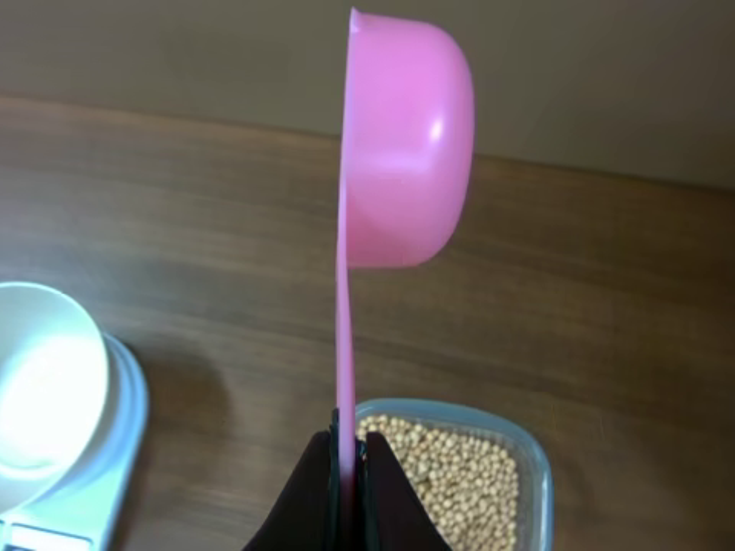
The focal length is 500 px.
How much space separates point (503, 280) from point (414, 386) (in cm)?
13.8

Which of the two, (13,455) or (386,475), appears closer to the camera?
(386,475)

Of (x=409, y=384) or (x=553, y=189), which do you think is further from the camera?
(x=553, y=189)

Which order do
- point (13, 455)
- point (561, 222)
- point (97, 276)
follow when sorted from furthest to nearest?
1. point (561, 222)
2. point (97, 276)
3. point (13, 455)

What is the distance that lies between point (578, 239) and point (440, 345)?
0.185 m

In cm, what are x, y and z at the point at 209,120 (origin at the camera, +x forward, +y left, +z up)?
(56.2, 18.2, 17.8)

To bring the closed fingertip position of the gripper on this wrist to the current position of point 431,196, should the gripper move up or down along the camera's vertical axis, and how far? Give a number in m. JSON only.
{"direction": "up", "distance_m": 0.051}

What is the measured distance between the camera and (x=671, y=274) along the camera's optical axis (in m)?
0.497

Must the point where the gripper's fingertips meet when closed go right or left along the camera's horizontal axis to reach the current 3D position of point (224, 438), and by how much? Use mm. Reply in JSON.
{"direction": "left", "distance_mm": 120}

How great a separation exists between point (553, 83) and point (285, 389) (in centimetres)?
36.4

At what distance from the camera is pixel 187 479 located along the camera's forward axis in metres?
0.407

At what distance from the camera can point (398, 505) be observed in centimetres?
6.5

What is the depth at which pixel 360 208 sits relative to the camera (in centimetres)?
10.7

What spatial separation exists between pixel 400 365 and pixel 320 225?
0.164m

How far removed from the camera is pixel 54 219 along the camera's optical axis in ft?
1.656

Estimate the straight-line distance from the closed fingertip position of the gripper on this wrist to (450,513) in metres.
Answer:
0.314

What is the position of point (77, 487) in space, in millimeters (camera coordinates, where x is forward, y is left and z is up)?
(379, 228, -167)

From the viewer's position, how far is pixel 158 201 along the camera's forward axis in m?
0.517

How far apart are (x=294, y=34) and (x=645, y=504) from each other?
49.9 cm

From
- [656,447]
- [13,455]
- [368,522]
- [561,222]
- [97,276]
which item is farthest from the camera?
[561,222]

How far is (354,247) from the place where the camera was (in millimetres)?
112

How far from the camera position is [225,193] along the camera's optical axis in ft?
1.715

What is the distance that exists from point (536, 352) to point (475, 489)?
5.66 inches

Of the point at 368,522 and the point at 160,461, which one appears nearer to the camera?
the point at 368,522

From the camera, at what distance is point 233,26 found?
0.439 metres

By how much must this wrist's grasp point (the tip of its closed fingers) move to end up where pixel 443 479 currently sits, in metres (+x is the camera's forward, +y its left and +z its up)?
(0.280, -0.060, -0.119)

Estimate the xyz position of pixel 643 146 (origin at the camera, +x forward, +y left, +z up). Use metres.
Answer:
(0.505, -0.277, 0.130)
